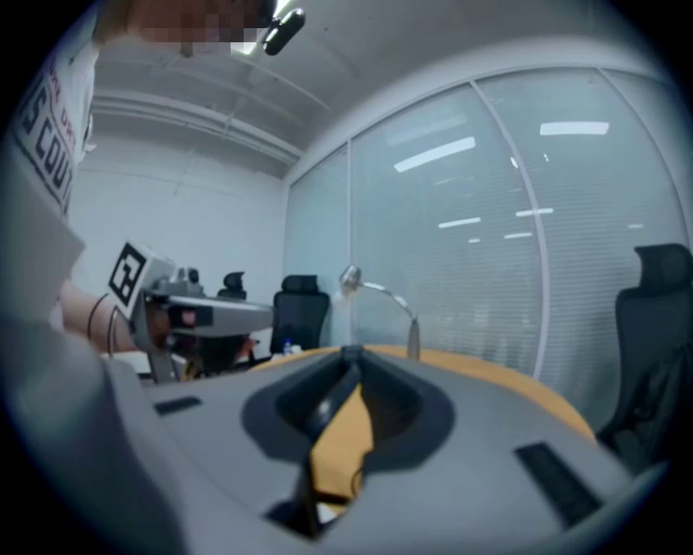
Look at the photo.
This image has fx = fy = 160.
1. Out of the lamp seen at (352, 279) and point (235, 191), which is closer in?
The lamp seen at (352, 279)
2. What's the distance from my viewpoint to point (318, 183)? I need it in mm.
1527mm
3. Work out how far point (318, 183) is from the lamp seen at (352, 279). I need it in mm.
1485mm
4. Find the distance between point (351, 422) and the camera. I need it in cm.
29.9cm
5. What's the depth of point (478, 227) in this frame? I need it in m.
0.635m
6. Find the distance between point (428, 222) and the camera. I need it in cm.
80.5cm
